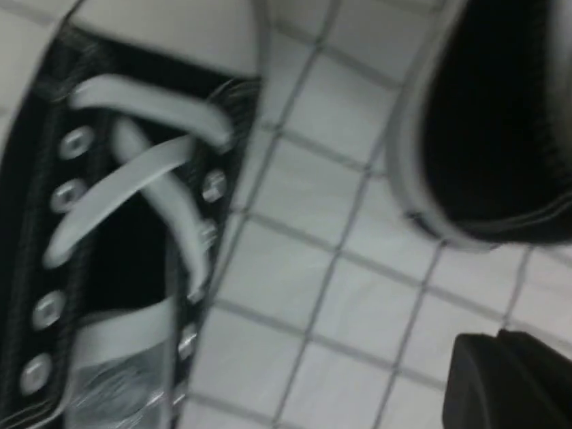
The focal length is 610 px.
Input: Give an estimate of the distance between the spot at pixel (438,427) and the laced sneaker at (122,236). Round it. Tell me briefly.
Output: Straight line: 19 cm.
Input: For this image, determine the depth of the laced sneaker at (122,236). Round it. Tell me briefly.
Output: 19 cm, roughly.
Input: How long would a straight line from the spot at pixel (302,407) to the spot at pixel (530,417) be? Round it. Tell me briefly.
Output: Roughly 20 cm.
Input: I want to know how far the spot at pixel (438,427) is from the camera. Round it. Tell me briefly.
Output: 29 cm or so.
Input: As seen in the photo, which lies farther from the camera: the spot at pixel (530,417) or the spot at pixel (302,407)? Tell me briefly.
Output: The farther one is the spot at pixel (302,407).
Input: What's the depth of the spot at pixel (445,248) in this frame? Round it. Tell me briefly.
Output: 30 cm or so.
Input: From where this photo was taken, how far away is the spot at pixel (229,54)? Round it. Tell me briefly.
Output: 27 cm.
Input: Estimate how far the spot at pixel (229,54) lies from the spot at pixel (445,248) in the physical scene. Round it. Tell me briefly.
Output: About 14 cm apart.
